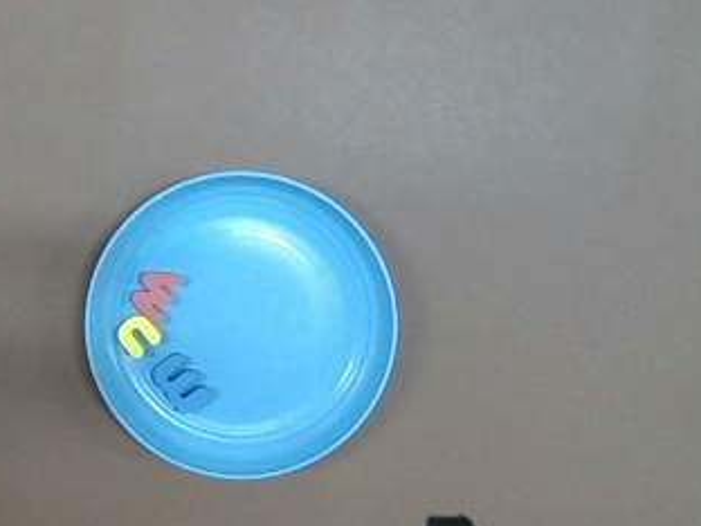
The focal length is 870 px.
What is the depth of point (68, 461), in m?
0.58
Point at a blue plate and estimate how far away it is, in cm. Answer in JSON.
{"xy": [241, 313], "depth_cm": 56.7}
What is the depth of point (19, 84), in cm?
56.4
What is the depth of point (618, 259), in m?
0.57
